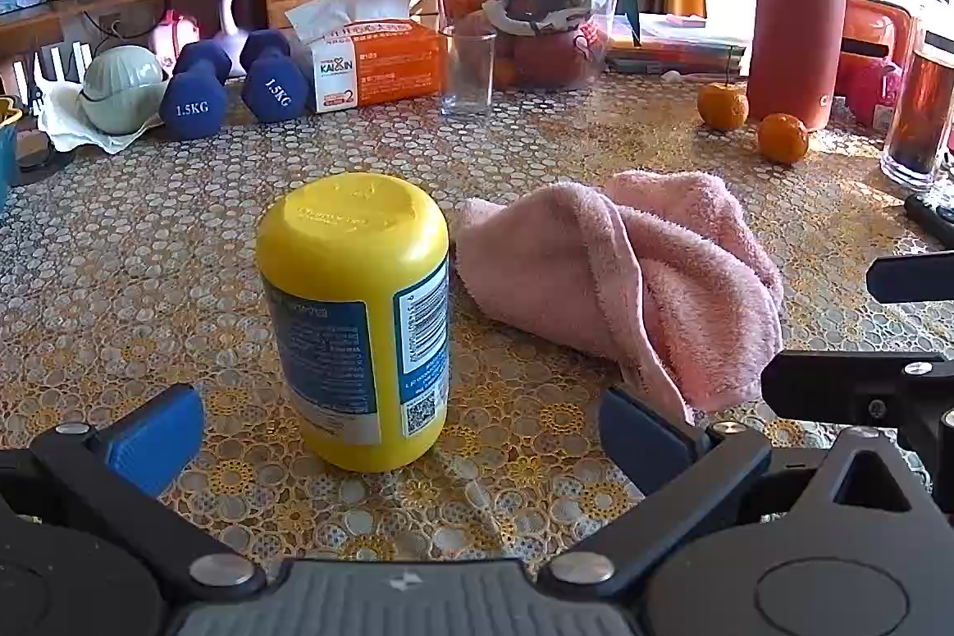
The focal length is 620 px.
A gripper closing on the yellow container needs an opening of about 5.7 cm.
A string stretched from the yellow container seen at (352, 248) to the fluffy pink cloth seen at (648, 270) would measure 15.1 cm.
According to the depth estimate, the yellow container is 17.9 cm from the camera.
